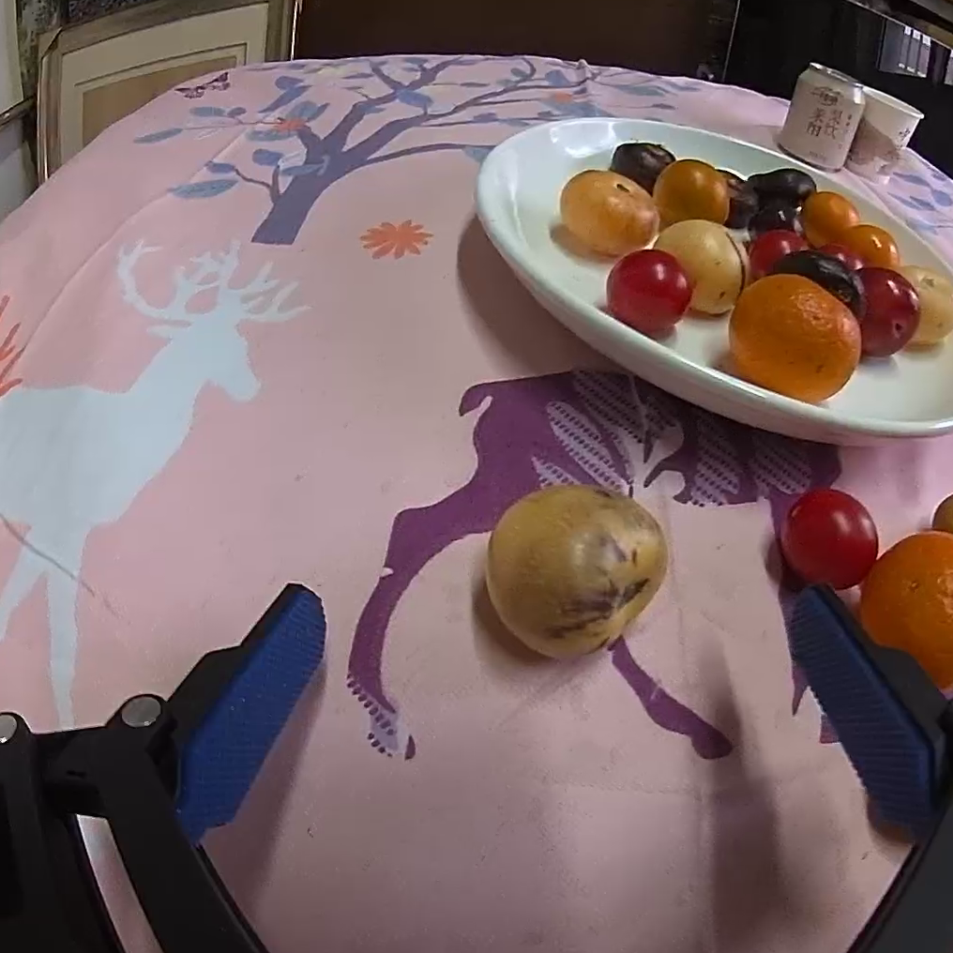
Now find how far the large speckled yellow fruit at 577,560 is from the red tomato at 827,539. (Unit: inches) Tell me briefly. Around 3 in, point to point.
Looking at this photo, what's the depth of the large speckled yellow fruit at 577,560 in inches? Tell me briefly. I'd estimate 4 in.
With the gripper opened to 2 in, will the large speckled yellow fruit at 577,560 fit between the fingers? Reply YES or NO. YES
